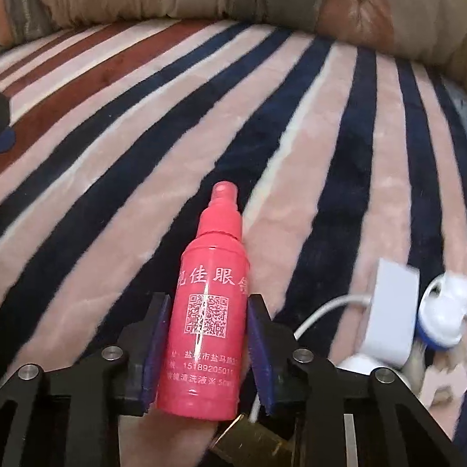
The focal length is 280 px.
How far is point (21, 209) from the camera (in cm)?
17.4
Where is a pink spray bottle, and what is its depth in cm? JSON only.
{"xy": [208, 311], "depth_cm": 10.0}
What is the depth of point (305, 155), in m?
0.18
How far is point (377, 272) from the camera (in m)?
0.12
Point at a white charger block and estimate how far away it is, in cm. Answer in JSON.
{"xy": [392, 311], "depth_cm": 10.8}
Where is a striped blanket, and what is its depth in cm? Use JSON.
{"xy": [318, 138], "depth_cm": 19.5}
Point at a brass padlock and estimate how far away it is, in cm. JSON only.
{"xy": [254, 443], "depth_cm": 8.1}
